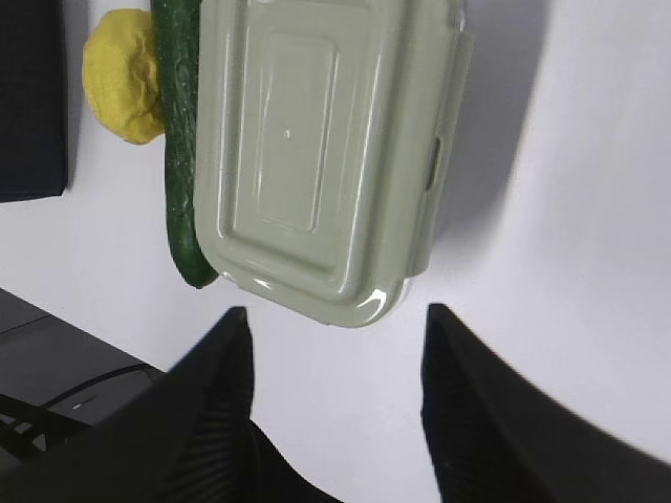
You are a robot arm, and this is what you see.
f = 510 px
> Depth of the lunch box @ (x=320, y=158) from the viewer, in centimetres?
18.2 cm
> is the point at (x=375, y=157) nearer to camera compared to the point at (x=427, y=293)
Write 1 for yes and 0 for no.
1
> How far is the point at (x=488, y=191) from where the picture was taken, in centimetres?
21.4 cm
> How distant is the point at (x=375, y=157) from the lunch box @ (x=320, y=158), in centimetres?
2.2 cm
